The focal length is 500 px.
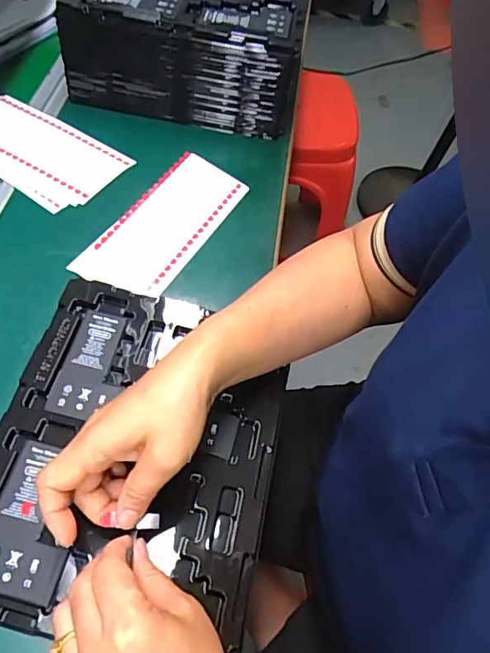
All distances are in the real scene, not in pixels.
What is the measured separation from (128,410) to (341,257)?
225 millimetres

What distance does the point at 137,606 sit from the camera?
0.878 ft

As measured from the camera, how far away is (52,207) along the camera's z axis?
0.52 metres

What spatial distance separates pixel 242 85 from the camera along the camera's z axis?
1.894 feet

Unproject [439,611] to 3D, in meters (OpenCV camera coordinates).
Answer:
(0.095, 0.139, 0.255)

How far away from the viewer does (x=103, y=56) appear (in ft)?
1.85

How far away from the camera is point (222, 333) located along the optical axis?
345mm

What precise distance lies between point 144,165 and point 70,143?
0.10 metres

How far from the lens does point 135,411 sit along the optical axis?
306 mm

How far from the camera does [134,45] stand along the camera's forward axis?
55.2 cm

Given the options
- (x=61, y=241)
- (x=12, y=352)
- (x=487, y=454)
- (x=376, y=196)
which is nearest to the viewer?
(x=487, y=454)

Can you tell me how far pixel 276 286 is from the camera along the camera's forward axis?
0.39m

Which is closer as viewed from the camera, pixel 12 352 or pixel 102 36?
pixel 12 352

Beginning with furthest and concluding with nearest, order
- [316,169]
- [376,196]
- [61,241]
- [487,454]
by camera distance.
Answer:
[376,196] > [316,169] > [61,241] > [487,454]

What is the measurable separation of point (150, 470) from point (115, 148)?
42.9 cm

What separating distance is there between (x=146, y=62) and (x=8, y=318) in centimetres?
34.4

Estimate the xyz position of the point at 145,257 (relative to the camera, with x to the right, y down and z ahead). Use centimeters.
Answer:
(-10.2, -7.1, 50.1)

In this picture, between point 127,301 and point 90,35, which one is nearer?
point 127,301

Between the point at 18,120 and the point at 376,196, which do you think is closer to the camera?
the point at 18,120

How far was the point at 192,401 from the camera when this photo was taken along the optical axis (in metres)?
0.32

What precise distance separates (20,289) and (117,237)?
0.11 meters

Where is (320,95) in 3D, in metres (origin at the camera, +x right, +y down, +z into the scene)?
(0.188, -0.585, 1.252)

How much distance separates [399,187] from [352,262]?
1.33 m
